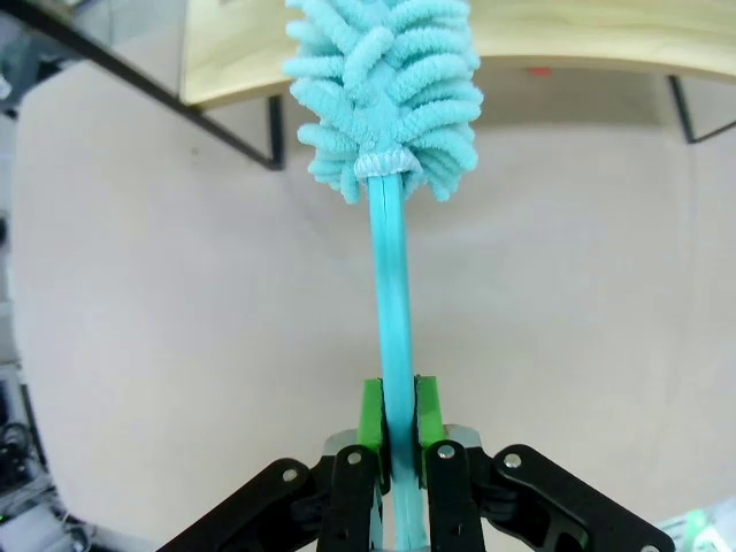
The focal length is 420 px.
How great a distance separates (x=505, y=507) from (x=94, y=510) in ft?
1.829

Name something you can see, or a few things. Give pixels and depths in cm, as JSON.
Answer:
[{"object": "fluffy teal duster", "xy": [384, 93], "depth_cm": 11.7}]

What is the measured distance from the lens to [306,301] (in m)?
0.355

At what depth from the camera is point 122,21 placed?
1.336 meters

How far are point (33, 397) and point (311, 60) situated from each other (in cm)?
55.8

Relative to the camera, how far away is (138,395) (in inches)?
14.95

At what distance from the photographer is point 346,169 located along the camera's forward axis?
130 mm

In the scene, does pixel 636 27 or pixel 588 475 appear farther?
pixel 588 475

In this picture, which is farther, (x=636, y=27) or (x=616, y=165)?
(x=616, y=165)

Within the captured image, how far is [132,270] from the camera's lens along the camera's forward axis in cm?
37.4

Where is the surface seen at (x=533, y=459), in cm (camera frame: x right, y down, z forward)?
(4.1, 4.5, 9.6)

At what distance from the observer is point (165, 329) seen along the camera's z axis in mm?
372

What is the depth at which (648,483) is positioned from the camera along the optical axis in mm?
326

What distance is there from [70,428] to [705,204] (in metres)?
0.746

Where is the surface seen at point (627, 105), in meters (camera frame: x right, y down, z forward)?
(0.238, -0.168, 0.317)

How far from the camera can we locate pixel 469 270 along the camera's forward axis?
0.339 metres

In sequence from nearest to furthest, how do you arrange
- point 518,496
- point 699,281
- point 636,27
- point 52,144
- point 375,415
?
1. point 518,496
2. point 375,415
3. point 636,27
4. point 699,281
5. point 52,144

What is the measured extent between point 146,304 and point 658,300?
48.8 cm
